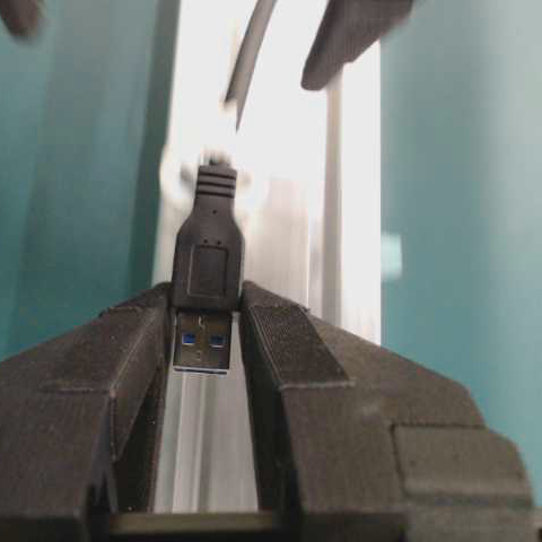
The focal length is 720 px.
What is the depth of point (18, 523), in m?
0.066
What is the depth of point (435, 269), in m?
0.213
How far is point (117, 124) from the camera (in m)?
0.227
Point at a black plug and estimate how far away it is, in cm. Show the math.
Location: (207, 279)
Edge pixels: (174, 265), (241, 270)
Apparent size = sqrt((241 - 174)**2 + (270 - 265)**2) = 67 px
True size ~ 1.5 cm
Distance from the camera = focal length * true size / apparent size = 720 * 1.5 / 67 = 16.1 cm
